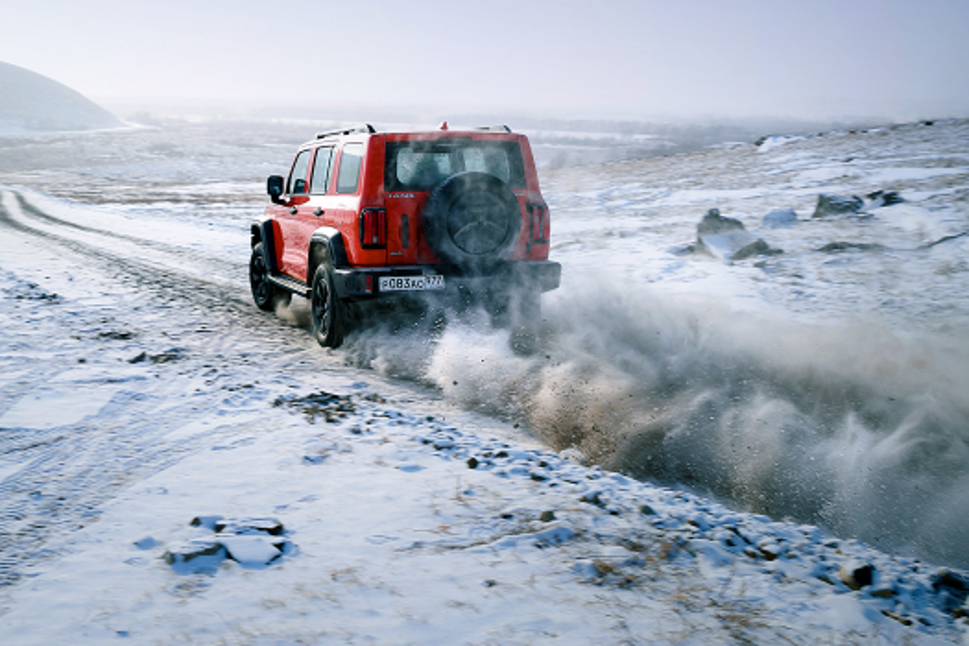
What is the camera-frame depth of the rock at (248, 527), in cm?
306.8
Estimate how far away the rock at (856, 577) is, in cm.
275.6
